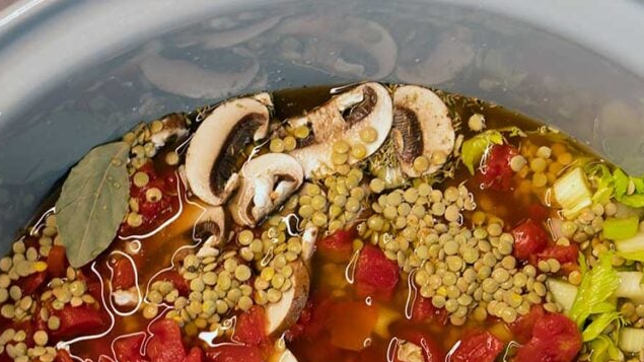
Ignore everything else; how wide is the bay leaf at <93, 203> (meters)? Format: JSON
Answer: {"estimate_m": 0.023}
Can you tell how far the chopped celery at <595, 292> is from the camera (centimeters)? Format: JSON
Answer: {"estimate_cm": 40.1}
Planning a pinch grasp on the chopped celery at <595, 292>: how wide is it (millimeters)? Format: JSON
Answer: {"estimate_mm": 13}
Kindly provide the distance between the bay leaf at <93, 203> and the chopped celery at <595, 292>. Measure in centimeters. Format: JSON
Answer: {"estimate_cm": 17.0}
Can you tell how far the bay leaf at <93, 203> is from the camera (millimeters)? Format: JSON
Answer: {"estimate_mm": 412}
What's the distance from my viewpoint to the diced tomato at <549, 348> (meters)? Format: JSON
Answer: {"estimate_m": 0.401}
